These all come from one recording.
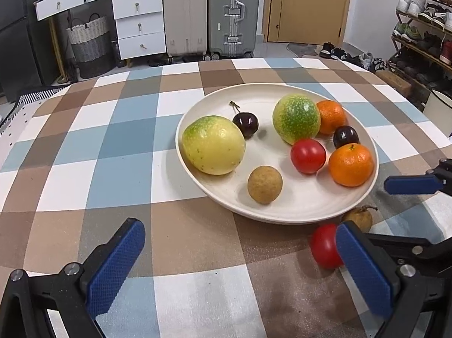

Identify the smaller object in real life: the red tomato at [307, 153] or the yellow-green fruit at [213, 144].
the red tomato

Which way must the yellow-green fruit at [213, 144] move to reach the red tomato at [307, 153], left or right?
right

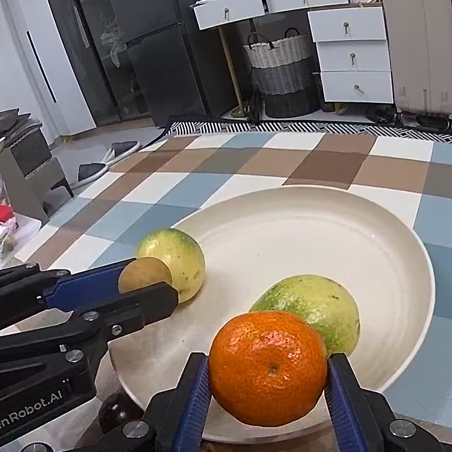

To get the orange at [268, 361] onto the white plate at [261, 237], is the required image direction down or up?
up

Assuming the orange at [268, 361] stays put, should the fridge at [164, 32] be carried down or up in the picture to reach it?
down

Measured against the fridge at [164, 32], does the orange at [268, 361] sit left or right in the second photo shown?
right

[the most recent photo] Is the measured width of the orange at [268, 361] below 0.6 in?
no

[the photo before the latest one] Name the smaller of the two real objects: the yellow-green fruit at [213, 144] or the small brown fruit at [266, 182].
the small brown fruit

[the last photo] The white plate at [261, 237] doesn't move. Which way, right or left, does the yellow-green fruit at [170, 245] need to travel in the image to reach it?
right

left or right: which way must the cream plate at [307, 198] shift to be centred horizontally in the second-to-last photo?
left

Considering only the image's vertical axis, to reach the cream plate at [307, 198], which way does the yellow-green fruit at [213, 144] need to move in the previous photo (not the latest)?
down

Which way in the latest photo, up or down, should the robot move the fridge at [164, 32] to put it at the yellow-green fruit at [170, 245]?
down

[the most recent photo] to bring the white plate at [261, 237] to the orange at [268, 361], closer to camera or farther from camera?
closer

